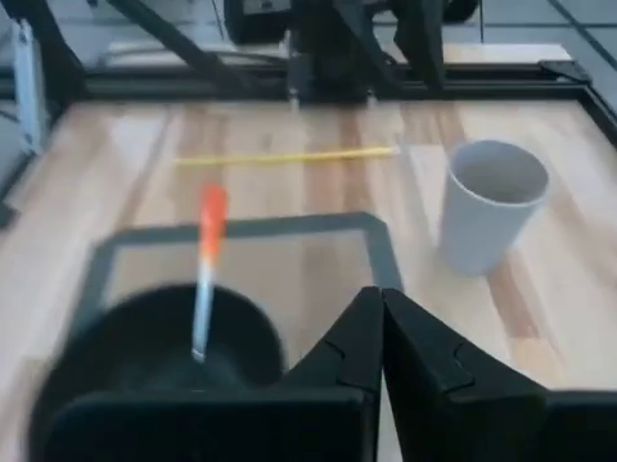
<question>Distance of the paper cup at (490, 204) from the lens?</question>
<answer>approx. 29.6 centimetres</answer>
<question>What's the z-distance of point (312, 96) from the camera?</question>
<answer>approx. 55.9 centimetres</answer>
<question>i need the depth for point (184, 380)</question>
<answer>approx. 30.2 centimetres</answer>
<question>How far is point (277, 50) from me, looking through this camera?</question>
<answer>approx. 64.8 centimetres</answer>
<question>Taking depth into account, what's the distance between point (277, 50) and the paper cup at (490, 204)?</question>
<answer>approx. 47.3 centimetres</answer>
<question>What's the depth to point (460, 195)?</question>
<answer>approx. 31.4 centimetres</answer>
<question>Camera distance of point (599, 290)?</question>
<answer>approx. 36.2 centimetres</answer>
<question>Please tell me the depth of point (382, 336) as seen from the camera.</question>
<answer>approx. 7.7 centimetres</answer>
